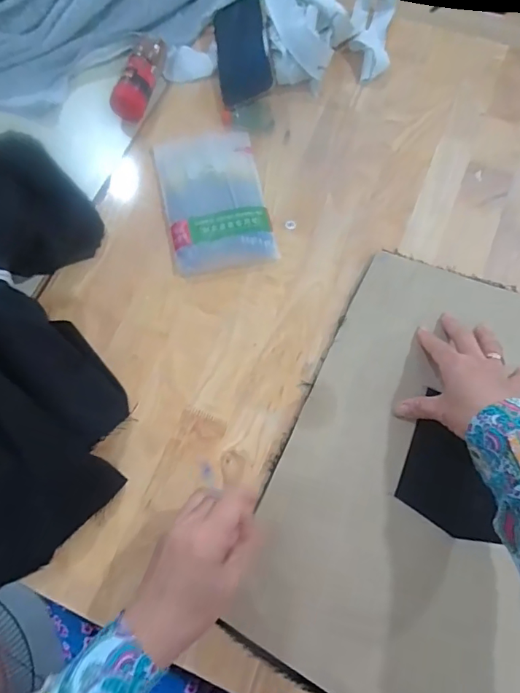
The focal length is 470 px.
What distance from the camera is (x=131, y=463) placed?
1.520 ft

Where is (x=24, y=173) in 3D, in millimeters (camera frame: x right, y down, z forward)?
(-235, -172, 471)

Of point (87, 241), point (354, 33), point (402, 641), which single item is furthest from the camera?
point (354, 33)

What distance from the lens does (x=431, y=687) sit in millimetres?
375

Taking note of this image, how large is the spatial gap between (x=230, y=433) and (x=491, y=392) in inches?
9.47

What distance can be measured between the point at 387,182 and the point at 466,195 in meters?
0.09

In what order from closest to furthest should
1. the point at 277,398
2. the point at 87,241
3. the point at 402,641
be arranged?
the point at 402,641
the point at 277,398
the point at 87,241

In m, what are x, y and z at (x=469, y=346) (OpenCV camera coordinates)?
(0.195, 0.000, 0.436)

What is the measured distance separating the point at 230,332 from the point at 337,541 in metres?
0.23

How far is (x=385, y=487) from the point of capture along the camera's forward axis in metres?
0.44

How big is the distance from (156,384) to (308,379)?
15.7 cm

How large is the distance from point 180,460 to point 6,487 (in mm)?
152

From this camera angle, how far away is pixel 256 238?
0.53 m

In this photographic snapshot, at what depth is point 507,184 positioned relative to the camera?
1.790 feet

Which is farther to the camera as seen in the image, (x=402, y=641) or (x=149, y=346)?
(x=149, y=346)

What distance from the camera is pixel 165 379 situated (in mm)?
489

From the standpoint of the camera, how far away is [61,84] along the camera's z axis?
60.9 cm

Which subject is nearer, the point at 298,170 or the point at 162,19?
the point at 298,170

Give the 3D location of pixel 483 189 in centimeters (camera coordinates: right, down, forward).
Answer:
(26.0, -18.3, 54.5)

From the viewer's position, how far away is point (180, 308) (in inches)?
20.50

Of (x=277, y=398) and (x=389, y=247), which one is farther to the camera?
(x=389, y=247)

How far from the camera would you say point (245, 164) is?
1.843 feet

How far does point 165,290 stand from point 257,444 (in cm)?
19.9
